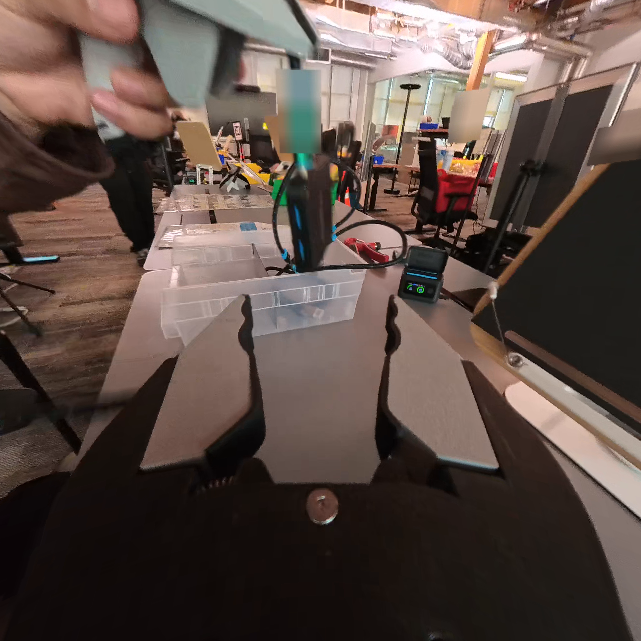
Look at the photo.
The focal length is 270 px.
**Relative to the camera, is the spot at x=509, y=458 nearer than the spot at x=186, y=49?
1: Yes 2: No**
1

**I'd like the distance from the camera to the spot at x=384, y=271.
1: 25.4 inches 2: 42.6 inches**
1

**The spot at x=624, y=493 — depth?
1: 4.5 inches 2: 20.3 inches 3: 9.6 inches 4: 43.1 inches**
3

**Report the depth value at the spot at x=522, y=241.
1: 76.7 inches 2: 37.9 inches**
1

